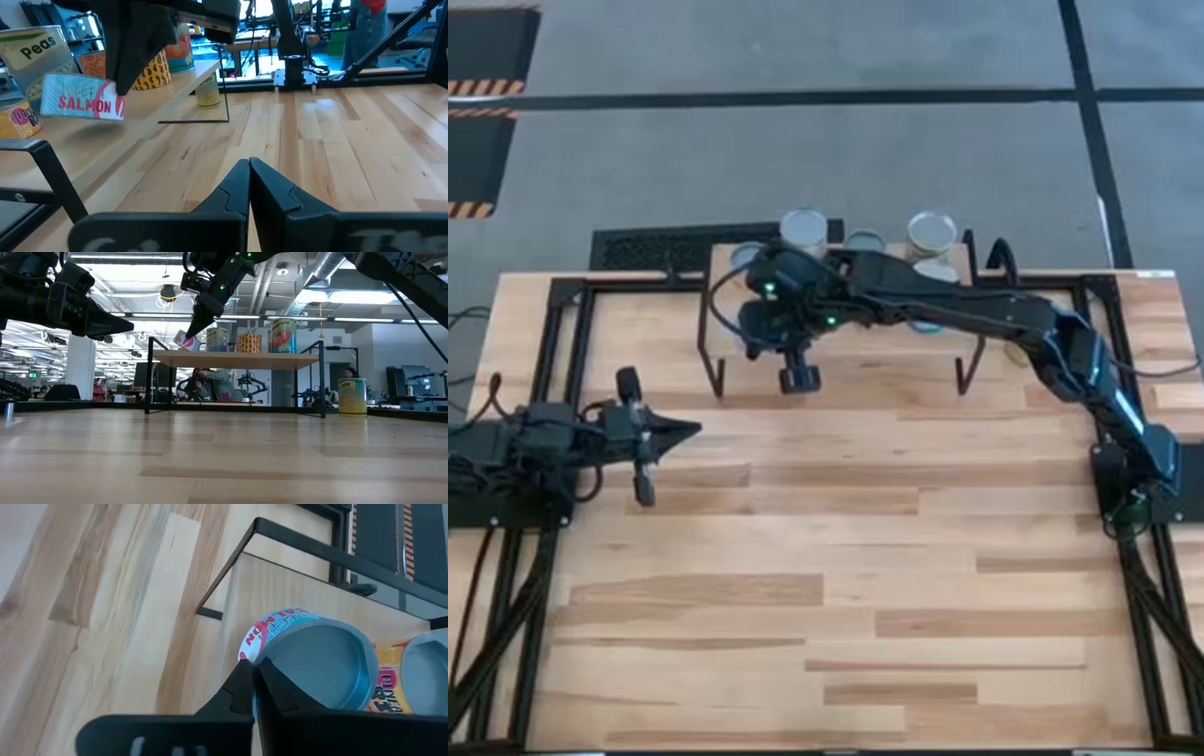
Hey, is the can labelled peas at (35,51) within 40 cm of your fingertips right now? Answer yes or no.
Yes

